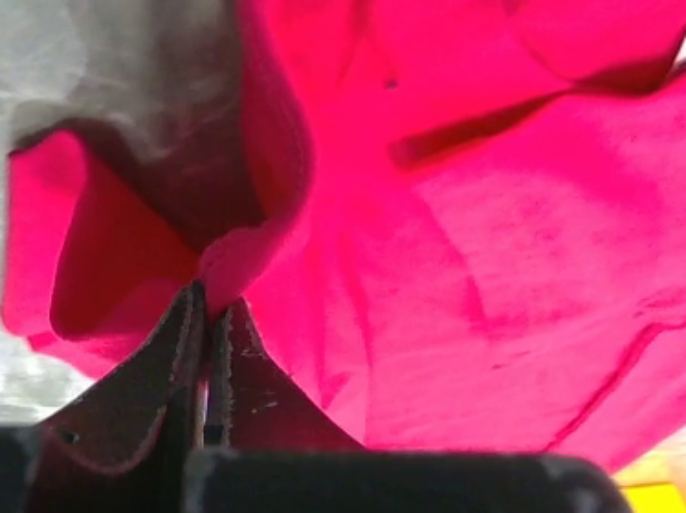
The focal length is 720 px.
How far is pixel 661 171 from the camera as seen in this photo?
9.51 inches

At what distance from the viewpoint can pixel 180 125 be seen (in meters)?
0.192

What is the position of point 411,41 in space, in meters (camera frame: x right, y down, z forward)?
(0.016, -0.050, 0.168)

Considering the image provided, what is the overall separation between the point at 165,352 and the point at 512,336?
239 millimetres

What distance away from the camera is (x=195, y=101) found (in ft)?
0.608

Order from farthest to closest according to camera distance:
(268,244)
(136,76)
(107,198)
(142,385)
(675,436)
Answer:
(675,436)
(107,198)
(136,76)
(268,244)
(142,385)

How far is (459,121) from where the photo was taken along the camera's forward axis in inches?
7.91

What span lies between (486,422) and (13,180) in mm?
376

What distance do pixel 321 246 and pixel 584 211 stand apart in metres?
0.087

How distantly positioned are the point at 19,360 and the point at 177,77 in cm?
19.3

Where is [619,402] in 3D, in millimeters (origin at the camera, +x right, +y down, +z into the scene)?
(176, 94, 495)

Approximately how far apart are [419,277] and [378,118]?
101 mm

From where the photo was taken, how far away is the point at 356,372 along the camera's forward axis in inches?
13.63

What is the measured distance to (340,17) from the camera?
159 mm

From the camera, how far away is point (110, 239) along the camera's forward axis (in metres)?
0.197

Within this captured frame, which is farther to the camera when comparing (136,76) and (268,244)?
(136,76)

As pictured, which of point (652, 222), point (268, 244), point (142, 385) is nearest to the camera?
point (142, 385)

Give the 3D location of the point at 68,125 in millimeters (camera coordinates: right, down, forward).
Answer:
(-74, -35, 184)

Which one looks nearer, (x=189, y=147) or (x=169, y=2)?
(x=169, y=2)

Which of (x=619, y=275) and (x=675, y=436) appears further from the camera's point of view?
(x=675, y=436)

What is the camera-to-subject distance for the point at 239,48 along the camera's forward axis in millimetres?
172

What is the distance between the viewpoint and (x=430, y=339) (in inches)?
13.37

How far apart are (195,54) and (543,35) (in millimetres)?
84
